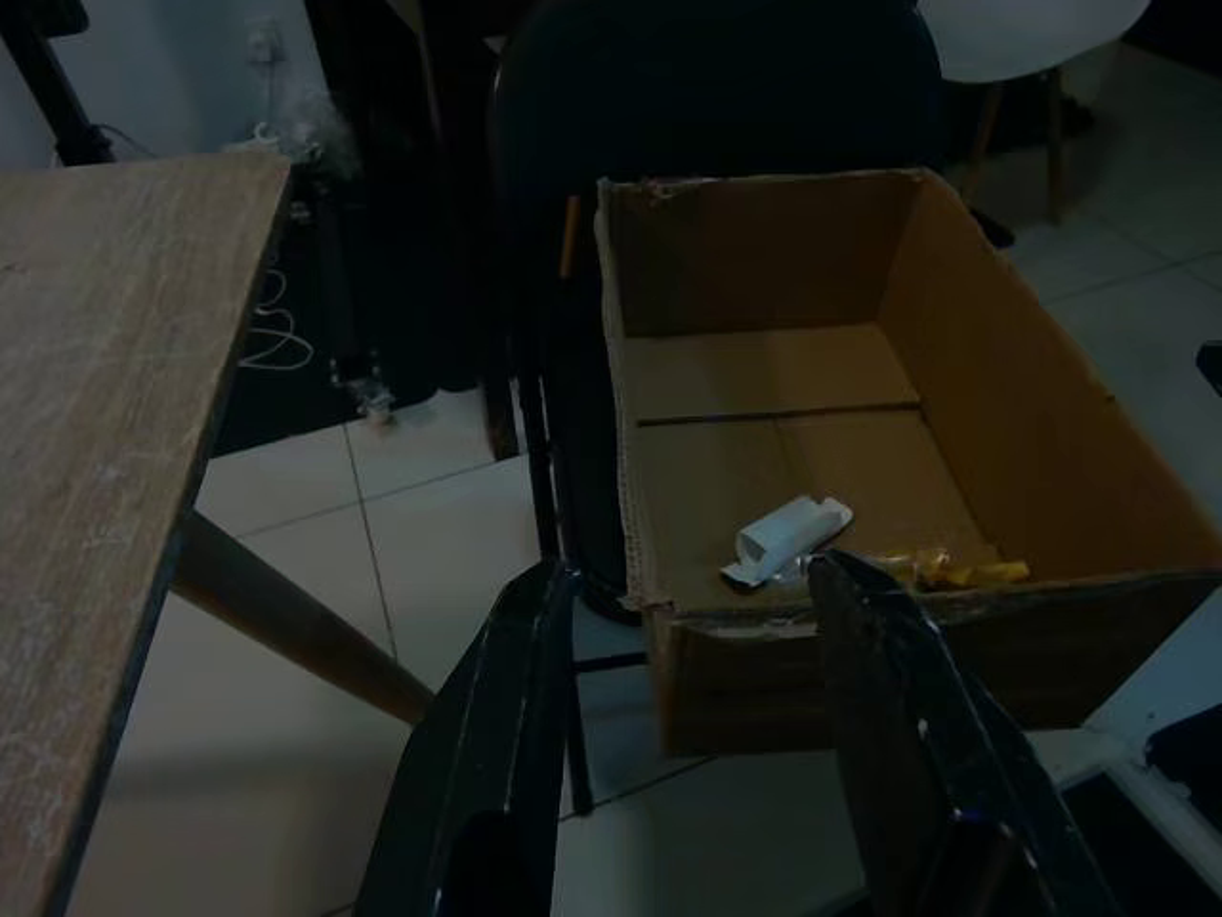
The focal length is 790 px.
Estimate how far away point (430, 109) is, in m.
0.88
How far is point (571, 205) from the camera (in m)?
0.71
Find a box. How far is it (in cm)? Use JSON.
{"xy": [825, 335], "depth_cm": 82.1}
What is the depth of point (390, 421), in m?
1.34
